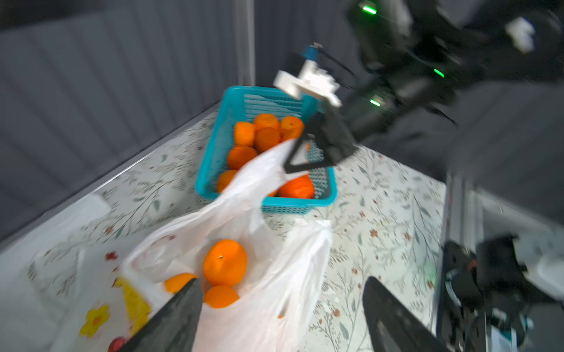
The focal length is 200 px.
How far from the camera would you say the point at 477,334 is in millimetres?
338

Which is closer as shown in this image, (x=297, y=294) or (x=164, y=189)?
(x=297, y=294)

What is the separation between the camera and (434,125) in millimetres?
503

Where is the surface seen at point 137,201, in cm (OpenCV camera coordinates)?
(-31.5, 5.3, 43.3)

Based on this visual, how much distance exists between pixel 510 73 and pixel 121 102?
0.620 meters

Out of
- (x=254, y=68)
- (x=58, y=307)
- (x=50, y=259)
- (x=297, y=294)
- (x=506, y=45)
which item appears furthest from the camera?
(x=254, y=68)

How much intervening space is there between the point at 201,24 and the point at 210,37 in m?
0.039

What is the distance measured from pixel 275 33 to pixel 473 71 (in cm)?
56.9

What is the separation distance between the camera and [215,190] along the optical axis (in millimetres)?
404

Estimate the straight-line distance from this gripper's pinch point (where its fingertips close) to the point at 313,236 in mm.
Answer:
175

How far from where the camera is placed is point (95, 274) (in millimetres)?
346

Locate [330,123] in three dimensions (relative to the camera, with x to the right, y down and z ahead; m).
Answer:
(0.052, -0.052, 0.211)

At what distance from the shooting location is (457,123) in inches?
18.64

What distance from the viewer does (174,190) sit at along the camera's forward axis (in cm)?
45.8

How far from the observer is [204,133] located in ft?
1.898

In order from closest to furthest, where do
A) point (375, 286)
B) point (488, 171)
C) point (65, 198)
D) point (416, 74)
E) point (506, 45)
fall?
point (375, 286), point (506, 45), point (416, 74), point (65, 198), point (488, 171)

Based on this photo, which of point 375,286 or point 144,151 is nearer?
point 375,286

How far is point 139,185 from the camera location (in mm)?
455

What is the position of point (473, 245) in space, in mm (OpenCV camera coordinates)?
(435, 148, 447)

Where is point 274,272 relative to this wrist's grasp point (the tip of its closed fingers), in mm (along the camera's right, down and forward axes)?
(-9, 63, 152)

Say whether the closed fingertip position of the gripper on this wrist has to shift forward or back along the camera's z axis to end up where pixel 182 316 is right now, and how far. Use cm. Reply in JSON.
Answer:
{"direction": "back", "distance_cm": 1.8}

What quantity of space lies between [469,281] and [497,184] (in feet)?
1.071

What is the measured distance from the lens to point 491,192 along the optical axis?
532mm

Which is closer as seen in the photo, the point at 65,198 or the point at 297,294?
the point at 297,294

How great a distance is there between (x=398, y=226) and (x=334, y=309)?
0.773ft

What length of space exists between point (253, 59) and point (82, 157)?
551 mm

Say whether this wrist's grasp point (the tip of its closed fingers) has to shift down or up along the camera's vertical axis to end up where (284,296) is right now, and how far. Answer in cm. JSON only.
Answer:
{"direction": "down", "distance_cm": 9.1}
